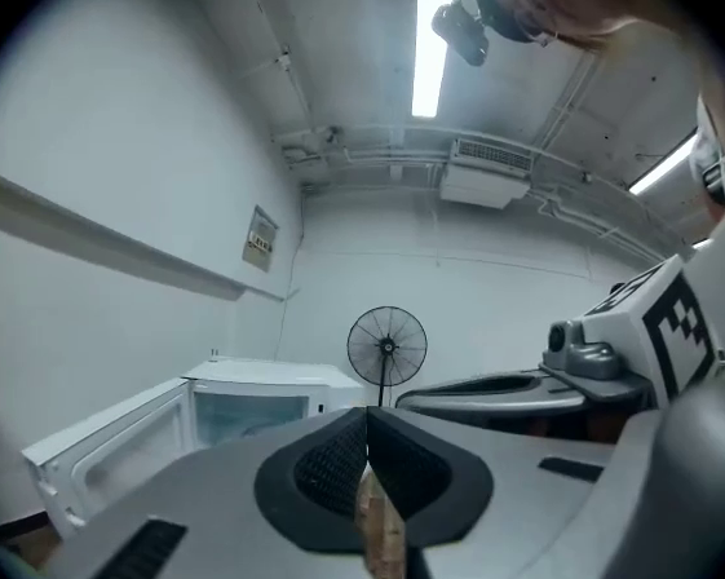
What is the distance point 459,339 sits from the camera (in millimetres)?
1966

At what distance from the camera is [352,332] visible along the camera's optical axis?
190.0 cm

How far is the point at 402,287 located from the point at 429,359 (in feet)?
2.79

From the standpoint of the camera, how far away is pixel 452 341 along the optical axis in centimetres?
196.6

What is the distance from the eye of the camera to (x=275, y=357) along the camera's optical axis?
6.805 ft

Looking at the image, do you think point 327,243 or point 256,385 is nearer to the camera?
point 256,385

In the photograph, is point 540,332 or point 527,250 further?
point 527,250

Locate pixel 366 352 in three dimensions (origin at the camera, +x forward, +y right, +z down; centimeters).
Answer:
(185.7, 3.9, 61.8)

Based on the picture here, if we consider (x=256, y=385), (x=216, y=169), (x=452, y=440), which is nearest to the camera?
(x=452, y=440)

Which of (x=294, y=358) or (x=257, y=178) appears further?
(x=294, y=358)

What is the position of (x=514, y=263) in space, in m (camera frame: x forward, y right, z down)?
(2.095, 1.899, -0.367)

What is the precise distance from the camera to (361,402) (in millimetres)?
461

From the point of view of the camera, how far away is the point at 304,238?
248.8 centimetres

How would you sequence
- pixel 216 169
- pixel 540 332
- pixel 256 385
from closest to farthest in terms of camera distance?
pixel 256 385 → pixel 216 169 → pixel 540 332

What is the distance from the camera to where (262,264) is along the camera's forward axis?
5.993 feet

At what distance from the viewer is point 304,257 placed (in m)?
2.41

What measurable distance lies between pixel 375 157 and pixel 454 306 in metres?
1.91

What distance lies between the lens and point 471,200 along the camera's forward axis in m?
2.18

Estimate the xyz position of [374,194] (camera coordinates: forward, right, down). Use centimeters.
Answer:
(252.1, 15.6, -128.2)

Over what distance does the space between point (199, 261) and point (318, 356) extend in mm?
1475

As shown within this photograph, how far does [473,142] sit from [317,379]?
237.1 cm

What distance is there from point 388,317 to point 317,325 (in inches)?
32.26

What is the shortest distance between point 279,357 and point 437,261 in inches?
84.54
